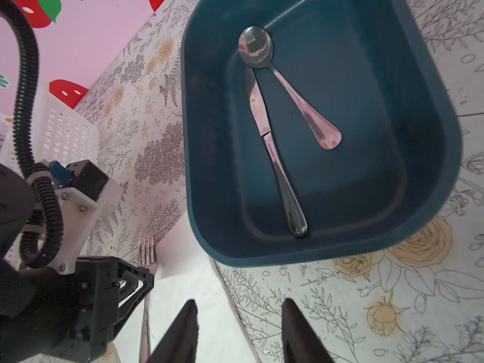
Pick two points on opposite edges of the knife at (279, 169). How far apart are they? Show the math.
Physical size ≈ 18.5 cm
Opposite edges: (246, 66), (301, 236)
Size in the image = √((301 - 246)² + (236 - 66)²) = 179 px
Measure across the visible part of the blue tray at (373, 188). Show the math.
Physical size ≈ 17.3 cm
Opposite edges: (184, 134), (457, 122)
Size in the image = √((457 - 184)² + (134 - 122)²) = 273 px
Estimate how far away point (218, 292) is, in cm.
22.0
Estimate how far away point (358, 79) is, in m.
0.18
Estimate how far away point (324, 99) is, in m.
0.19
